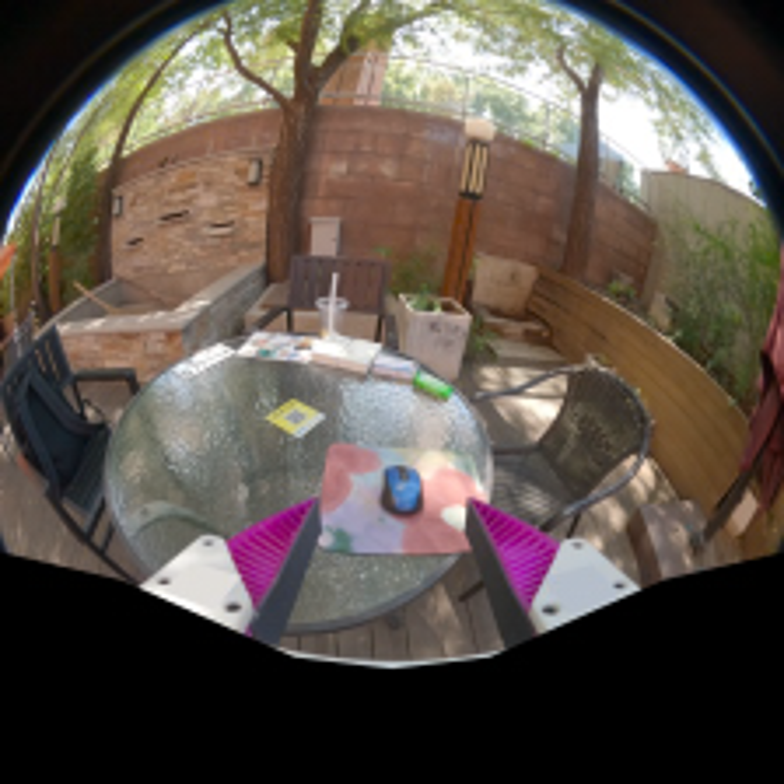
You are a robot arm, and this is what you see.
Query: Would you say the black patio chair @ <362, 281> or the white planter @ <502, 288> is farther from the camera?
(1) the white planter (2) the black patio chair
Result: (1) the white planter
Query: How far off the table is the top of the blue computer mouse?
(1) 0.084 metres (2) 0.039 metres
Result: (2) 0.039 metres
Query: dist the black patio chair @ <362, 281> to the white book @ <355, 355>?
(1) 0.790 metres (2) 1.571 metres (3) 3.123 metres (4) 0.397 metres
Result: (1) 0.790 metres
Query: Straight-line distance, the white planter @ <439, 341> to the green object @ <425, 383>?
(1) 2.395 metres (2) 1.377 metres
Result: (2) 1.377 metres
